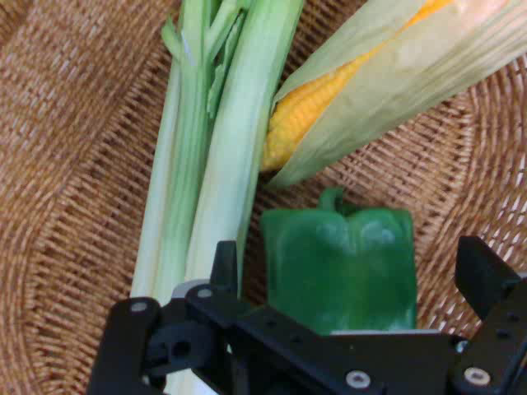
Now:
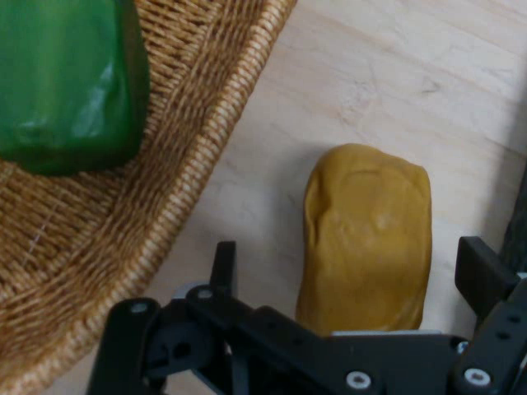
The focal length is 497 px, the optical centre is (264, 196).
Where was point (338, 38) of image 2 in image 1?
out of view
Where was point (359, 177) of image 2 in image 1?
out of view
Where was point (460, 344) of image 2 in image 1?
on the gripper
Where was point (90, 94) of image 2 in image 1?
hidden
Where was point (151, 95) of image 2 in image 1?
hidden
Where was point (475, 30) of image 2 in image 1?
out of view
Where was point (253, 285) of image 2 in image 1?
out of view
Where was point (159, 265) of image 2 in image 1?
out of view
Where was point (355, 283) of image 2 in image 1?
out of view
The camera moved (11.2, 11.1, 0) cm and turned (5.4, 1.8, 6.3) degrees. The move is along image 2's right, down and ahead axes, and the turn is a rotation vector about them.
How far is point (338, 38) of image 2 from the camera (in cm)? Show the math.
In image 1: out of view, so can't triangulate
Estimated depth ≈ 26.1 cm
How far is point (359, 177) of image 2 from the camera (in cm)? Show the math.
In image 1: out of view, so can't triangulate
Estimated depth ≈ 20.4 cm
